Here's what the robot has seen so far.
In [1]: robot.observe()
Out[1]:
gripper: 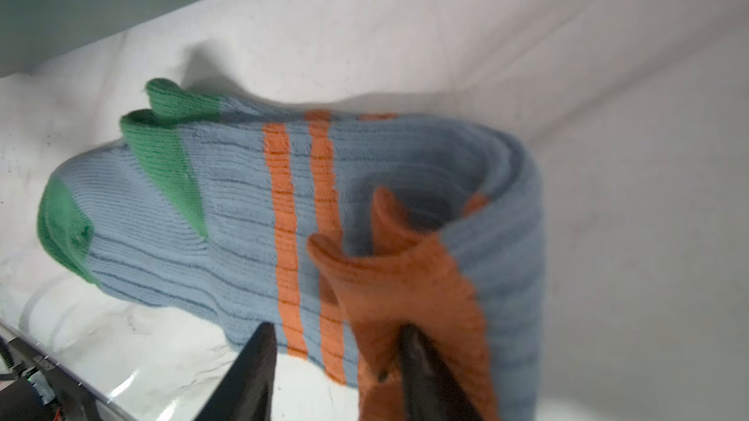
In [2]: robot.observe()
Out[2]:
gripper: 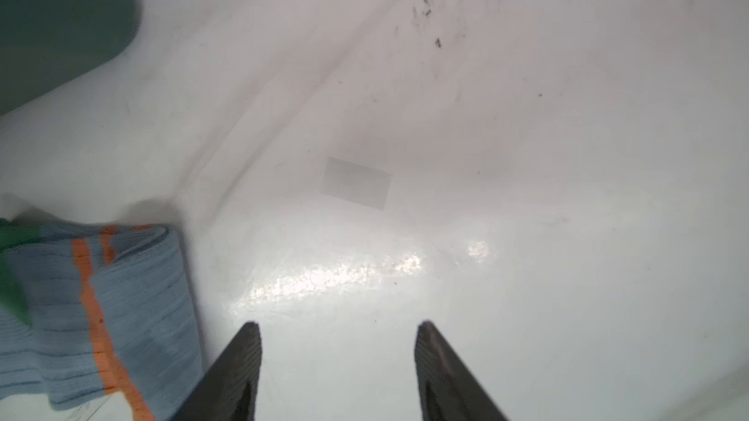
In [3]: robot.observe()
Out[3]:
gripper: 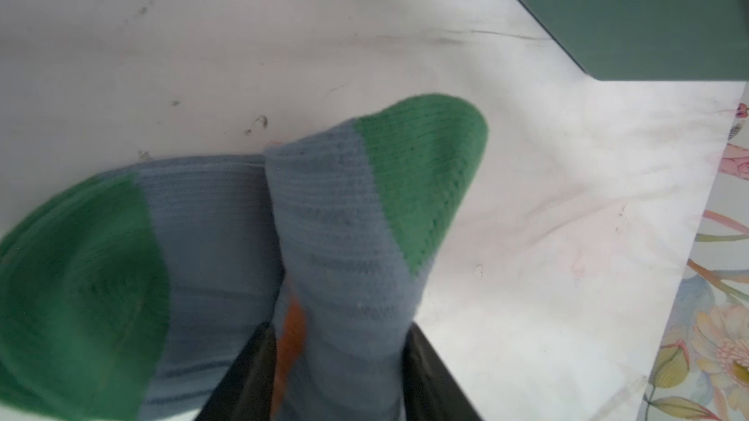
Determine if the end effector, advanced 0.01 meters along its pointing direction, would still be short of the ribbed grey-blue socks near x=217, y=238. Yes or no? Yes
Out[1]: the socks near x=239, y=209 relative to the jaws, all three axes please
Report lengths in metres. 0.034 to the left, 0.023 up, 0.033 forward
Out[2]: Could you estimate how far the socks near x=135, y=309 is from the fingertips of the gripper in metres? 0.109
